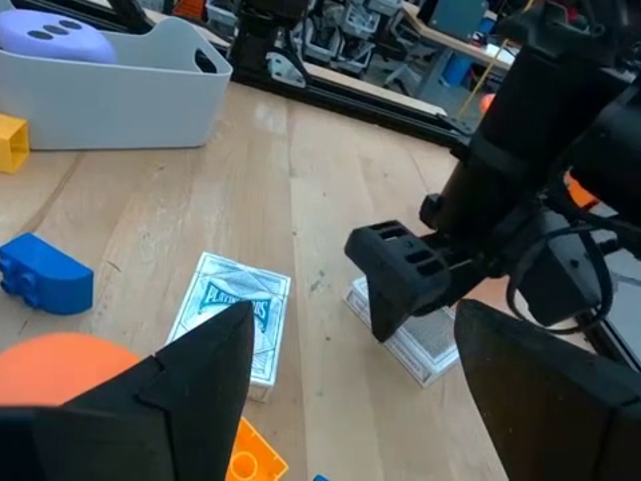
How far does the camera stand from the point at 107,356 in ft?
0.521

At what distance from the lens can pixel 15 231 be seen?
0.926 ft

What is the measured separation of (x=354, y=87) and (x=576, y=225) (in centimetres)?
53.5

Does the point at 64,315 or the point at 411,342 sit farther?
the point at 411,342

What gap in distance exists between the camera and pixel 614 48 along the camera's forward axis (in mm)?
189

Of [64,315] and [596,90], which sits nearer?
[596,90]

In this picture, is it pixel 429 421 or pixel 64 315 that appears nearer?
pixel 64 315

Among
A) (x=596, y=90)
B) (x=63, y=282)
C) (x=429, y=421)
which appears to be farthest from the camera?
(x=429, y=421)

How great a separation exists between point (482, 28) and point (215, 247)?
8.134 feet

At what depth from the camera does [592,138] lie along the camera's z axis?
0.196m

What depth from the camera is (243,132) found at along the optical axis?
494 millimetres

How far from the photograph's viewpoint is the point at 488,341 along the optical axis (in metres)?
0.089

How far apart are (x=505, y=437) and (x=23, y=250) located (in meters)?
0.255

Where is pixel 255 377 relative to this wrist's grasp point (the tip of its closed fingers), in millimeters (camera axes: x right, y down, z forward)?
(-45, 59, 134)

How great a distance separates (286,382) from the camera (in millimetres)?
270

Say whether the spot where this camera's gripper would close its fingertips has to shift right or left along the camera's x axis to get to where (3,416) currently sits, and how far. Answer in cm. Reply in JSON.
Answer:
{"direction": "left", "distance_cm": 3.4}

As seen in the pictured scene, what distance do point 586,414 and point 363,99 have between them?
2.181ft

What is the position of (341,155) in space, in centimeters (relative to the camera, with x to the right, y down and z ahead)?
(2.5, -10.5, 53.7)

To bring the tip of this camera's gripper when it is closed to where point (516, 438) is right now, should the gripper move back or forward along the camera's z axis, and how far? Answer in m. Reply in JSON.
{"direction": "back", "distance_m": 0.029}

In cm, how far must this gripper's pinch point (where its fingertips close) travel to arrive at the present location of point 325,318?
21.7

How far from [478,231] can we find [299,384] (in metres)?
0.145

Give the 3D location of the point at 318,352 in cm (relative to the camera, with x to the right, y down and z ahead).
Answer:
(-0.2, 7.7, 29.7)

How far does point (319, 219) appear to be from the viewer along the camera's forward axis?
417 mm

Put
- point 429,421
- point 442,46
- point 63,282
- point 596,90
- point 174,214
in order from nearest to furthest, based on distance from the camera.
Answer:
1. point 596,90
2. point 63,282
3. point 429,421
4. point 174,214
5. point 442,46

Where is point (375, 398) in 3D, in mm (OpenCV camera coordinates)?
(36, 105, 284)

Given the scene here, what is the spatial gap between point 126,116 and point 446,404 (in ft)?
1.127

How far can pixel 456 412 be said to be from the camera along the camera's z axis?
29.9 centimetres
